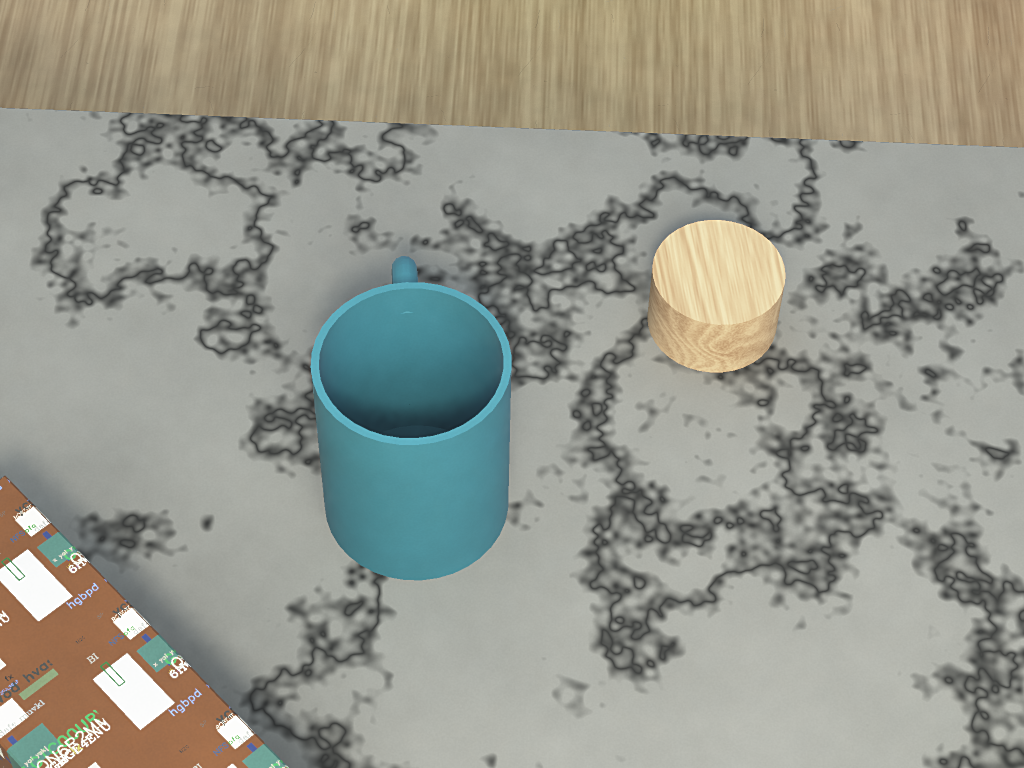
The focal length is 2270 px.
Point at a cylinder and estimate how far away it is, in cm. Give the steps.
Position in the image: (715, 295)
Endpoints: (706, 371), (725, 221)
Span in pixels = sqrt((725 - 706)^2 + (371 - 221)^2) = 151 px
Real span: about 6.4 cm
Depth = focal length * real span / span in pixels = 2270 * 6.4 / 151 = 96.2 cm
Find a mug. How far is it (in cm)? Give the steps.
Position in the image: (413, 389)
Endpoints: (411, 259), (411, 579)
Span in pixels = 579 - 259 = 320 px
Real span: about 12.6 cm
Depth = focal length * real span / span in pixels = 2270 * 12.6 / 320 = 89.4 cm
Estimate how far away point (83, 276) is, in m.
0.984
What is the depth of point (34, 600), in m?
0.784
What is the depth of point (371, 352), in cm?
88.7
